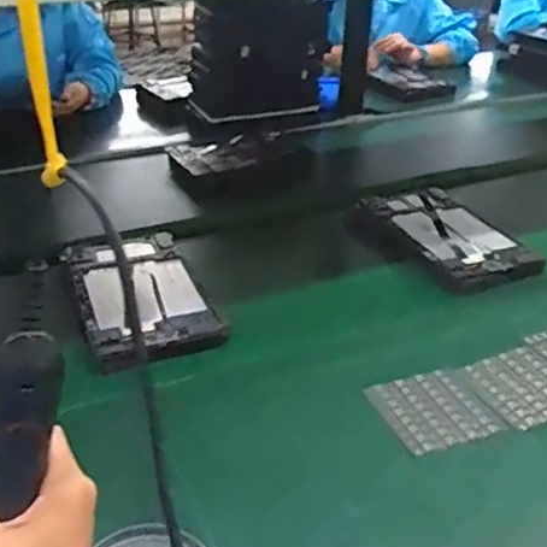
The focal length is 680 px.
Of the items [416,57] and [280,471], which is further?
[416,57]

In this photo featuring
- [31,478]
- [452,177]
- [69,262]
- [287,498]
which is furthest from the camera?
[452,177]

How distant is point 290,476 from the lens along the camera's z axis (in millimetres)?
672

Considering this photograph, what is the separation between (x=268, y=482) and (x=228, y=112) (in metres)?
0.854

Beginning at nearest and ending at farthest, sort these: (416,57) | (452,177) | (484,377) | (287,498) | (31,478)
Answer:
(31,478), (287,498), (484,377), (452,177), (416,57)

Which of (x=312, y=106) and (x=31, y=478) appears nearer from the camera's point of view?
(x=31, y=478)

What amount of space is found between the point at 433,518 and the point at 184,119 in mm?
973

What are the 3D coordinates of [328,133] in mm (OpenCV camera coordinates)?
(112, -293, 1398)

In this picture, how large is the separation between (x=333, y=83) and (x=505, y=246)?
0.613 meters

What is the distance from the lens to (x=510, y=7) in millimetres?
1999

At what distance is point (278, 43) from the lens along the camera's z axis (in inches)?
50.22

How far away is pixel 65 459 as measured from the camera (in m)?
0.392

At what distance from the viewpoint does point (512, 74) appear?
1776 millimetres

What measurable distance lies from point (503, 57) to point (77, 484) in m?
1.694

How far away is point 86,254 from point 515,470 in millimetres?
548

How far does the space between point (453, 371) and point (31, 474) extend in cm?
51.5

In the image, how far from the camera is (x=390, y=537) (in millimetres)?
626

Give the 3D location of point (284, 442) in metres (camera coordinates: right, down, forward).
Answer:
(0.008, 0.160, 0.690)

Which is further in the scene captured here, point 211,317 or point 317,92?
point 317,92

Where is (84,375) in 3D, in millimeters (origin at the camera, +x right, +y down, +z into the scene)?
(-201, 106, 725)

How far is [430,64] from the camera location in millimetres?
1788

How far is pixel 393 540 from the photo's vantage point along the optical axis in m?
0.625

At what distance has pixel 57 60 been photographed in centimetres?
146.2
